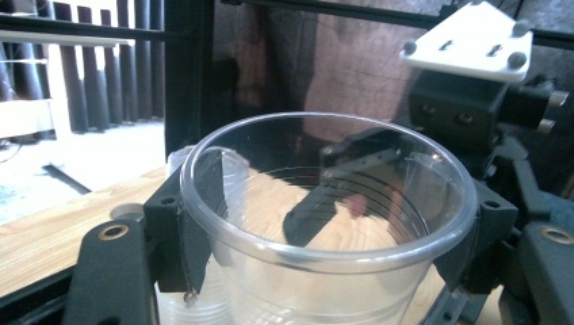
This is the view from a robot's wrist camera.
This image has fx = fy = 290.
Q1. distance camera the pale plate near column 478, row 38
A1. The depth is 6.5 inches.

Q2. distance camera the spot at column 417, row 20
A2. The depth is 37.5 inches.

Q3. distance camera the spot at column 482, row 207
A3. The depth is 2.9 inches.

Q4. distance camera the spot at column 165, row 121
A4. The depth is 57.0 inches.

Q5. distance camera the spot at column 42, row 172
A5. The depth is 61.0 inches.

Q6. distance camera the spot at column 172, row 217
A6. The depth is 2.8 inches.

